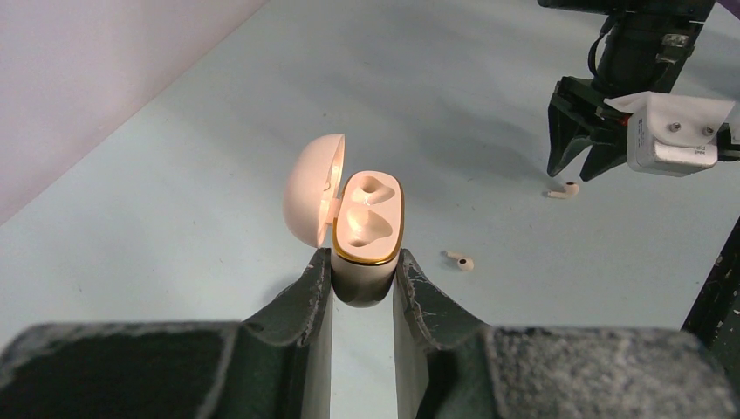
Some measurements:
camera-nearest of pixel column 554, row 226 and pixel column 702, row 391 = pixel column 702, row 391
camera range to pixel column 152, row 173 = 51 cm
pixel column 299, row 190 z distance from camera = 11 cm
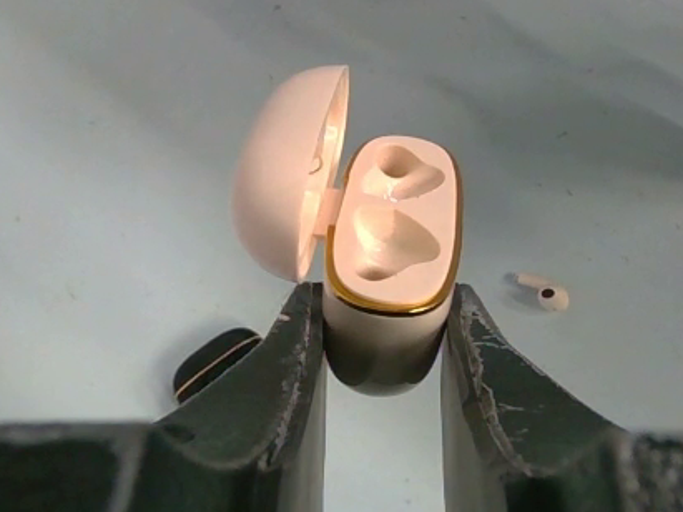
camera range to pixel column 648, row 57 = 42 cm
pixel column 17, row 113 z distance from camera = 49 cm
